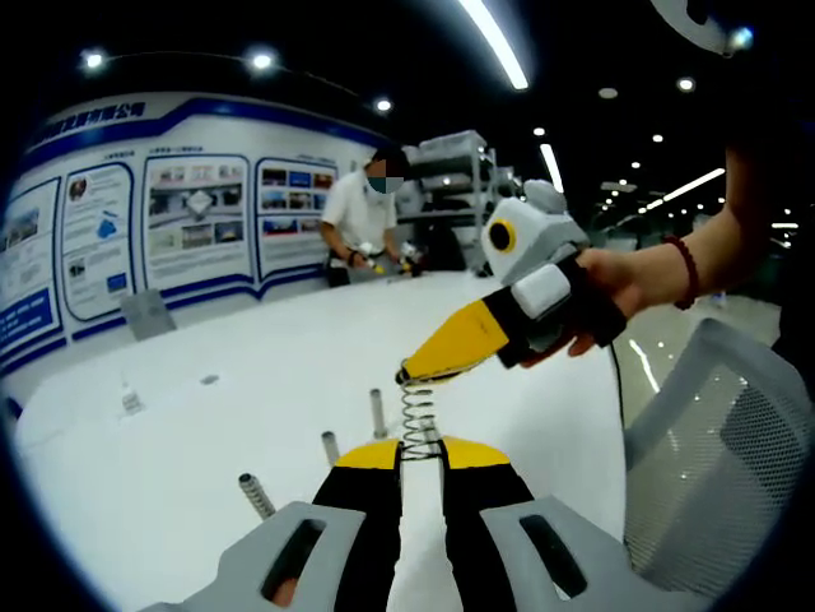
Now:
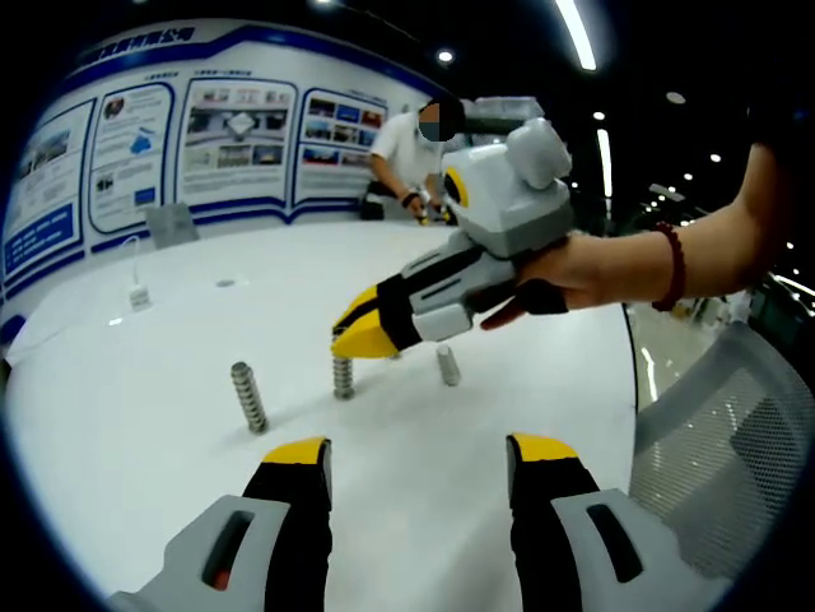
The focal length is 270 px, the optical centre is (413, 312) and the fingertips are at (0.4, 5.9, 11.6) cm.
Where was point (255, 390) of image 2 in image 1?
[264, 495]
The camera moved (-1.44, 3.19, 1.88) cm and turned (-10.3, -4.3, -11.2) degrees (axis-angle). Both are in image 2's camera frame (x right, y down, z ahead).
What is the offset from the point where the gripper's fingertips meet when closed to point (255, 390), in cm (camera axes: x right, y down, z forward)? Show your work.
Same point in image 1: (264, 495)
Lens distortion: too large to triangulate
Estimated depth ≈ 15.5 cm
Right of the camera ≈ -10.7 cm
Down from the camera ≈ 5.3 cm
Offset = (right, down, depth) − fingertips = (-10.7, 5.3, 15.5) − (0.4, 5.9, 11.6) = (-11.1, -0.6, 3.9) cm
Would the fingertips close on that exact spot? no
